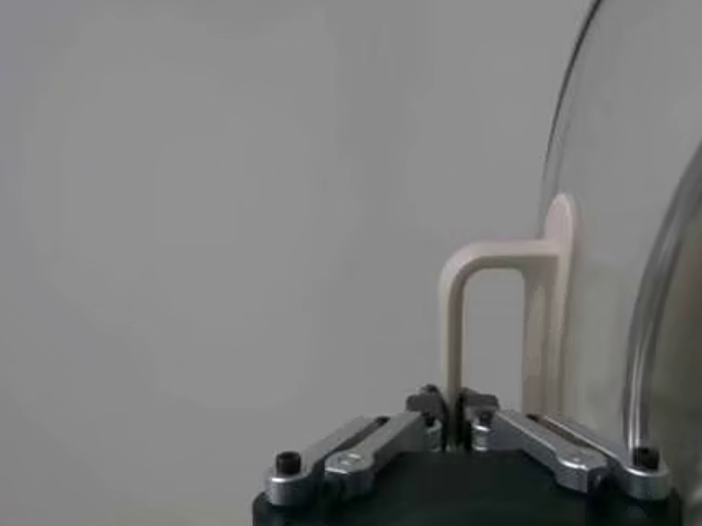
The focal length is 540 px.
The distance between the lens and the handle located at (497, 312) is 0.536 metres.
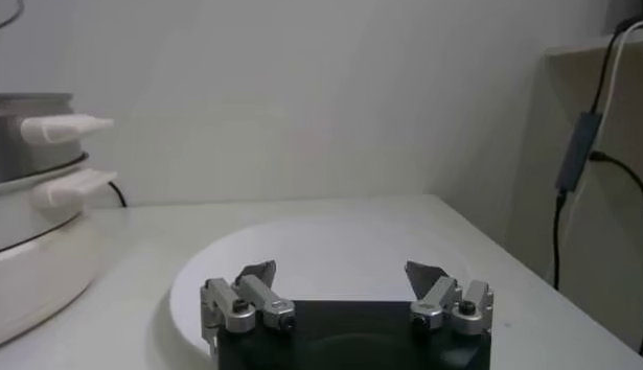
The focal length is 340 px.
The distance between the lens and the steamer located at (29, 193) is 0.312 metres.
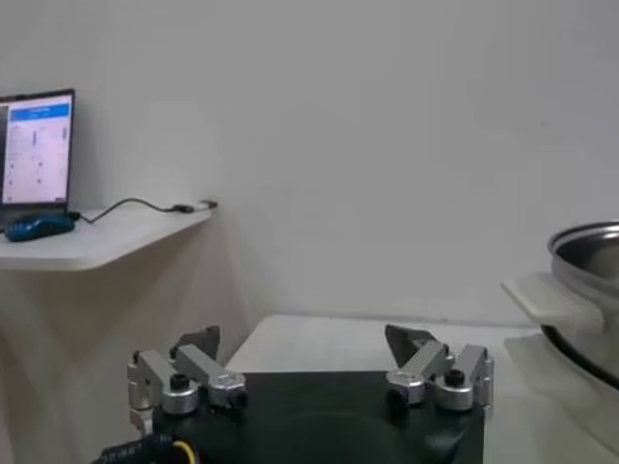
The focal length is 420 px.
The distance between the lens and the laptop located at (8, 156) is 0.817 metres.
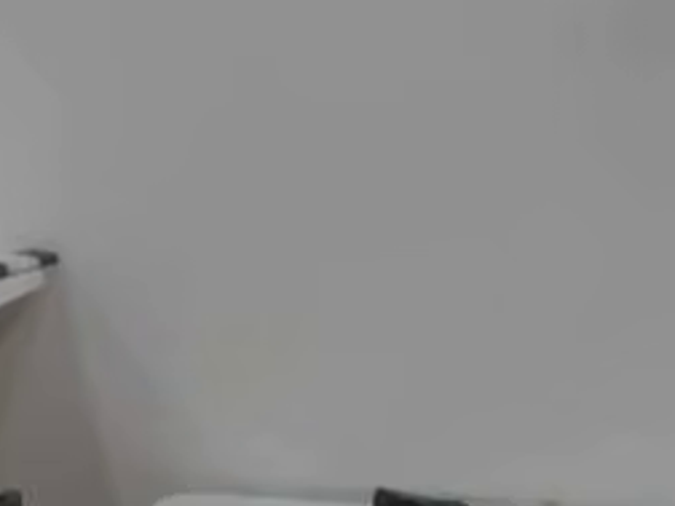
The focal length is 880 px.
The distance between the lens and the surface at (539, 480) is 0.732 metres.
